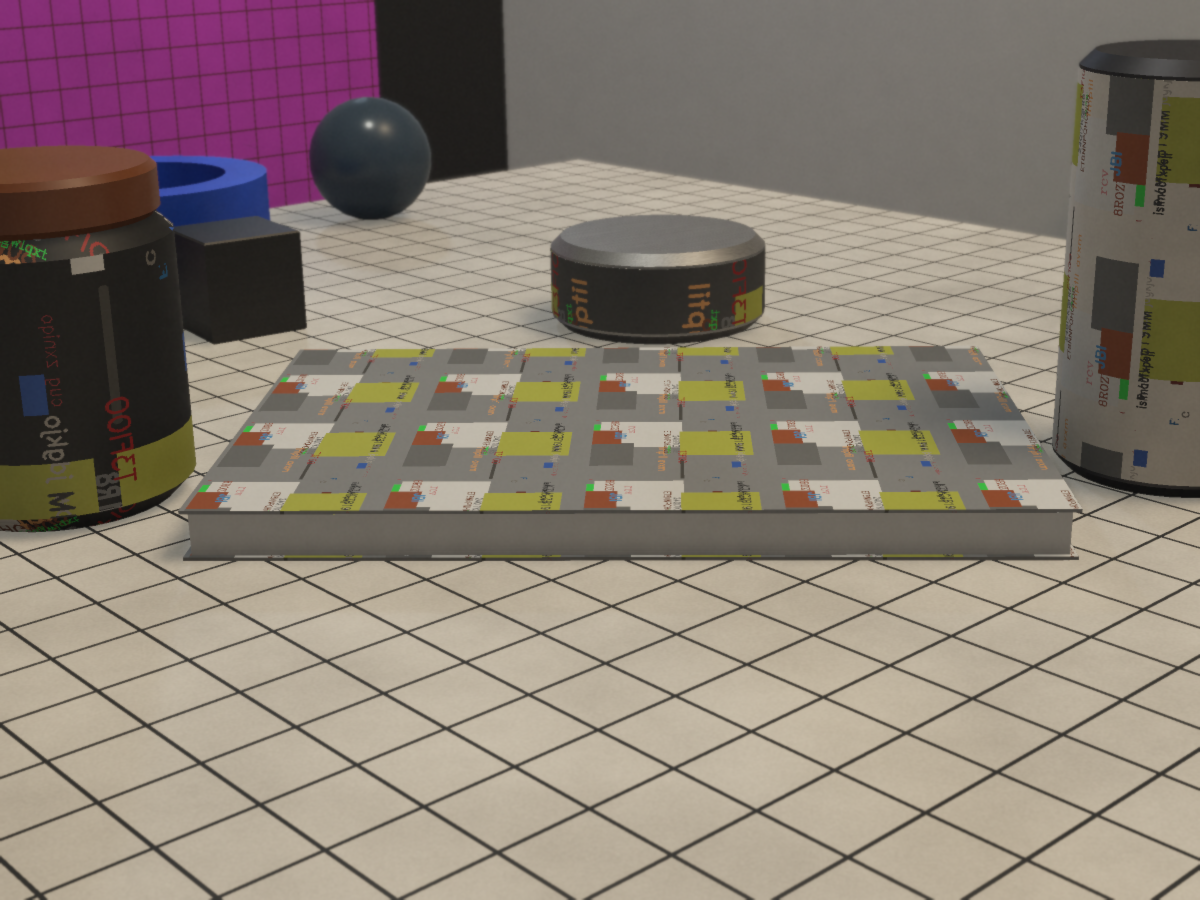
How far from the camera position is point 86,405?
18.47 inches

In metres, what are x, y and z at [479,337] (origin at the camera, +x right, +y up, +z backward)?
(-0.047, 0.044, -0.674)

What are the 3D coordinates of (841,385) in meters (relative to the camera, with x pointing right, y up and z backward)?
(0.077, 0.021, -0.555)

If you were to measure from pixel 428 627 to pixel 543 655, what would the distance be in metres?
0.033

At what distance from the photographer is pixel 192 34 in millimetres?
1133

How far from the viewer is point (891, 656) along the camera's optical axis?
0.398m

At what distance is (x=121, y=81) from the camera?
3.632ft

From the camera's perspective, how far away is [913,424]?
515 mm

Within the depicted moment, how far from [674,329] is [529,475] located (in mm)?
190

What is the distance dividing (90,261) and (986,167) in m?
3.208

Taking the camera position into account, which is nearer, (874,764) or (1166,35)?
(874,764)

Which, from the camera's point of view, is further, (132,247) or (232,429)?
(232,429)

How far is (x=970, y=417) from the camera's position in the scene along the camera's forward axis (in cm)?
52.1

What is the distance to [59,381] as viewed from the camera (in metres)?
0.464

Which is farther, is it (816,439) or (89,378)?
(816,439)

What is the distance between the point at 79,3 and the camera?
1077 millimetres

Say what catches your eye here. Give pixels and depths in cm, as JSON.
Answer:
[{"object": "cube", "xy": [240, 279], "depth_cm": 66.8}, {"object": "book", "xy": [634, 459], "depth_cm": 48.9}]

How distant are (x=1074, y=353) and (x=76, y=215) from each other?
280 millimetres
